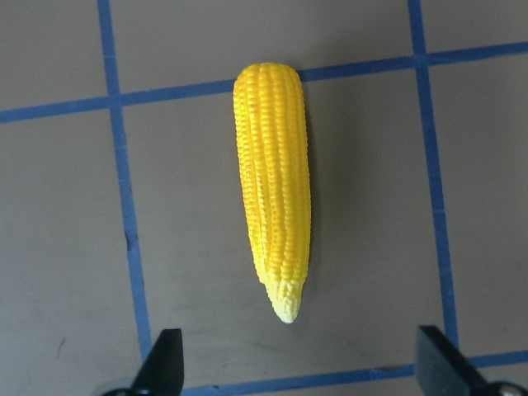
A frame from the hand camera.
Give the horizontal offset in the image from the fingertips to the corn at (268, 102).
0.4 inches to the left
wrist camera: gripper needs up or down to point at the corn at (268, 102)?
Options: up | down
up
